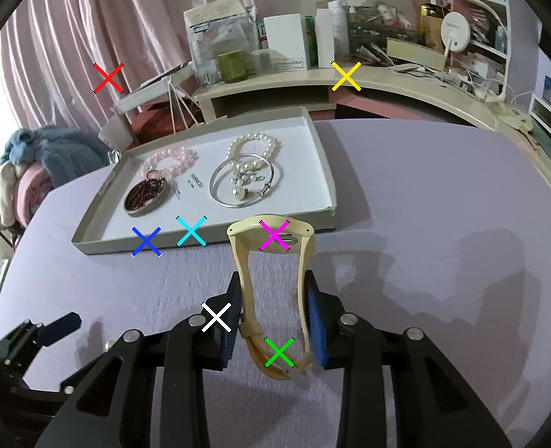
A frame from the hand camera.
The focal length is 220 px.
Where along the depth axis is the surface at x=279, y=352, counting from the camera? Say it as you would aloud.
nine centimetres

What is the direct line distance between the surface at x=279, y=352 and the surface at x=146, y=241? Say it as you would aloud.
fifteen centimetres

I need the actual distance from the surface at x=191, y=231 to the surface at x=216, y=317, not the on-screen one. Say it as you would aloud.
ten centimetres

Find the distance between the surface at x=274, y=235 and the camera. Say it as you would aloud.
twelve centimetres

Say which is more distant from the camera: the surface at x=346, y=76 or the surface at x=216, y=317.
the surface at x=346, y=76

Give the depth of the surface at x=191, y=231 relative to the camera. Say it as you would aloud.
seventeen centimetres

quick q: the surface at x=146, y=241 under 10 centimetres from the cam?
no

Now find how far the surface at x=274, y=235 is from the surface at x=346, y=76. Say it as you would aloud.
fifty-seven centimetres

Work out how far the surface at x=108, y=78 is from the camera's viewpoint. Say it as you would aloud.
sixty-one centimetres

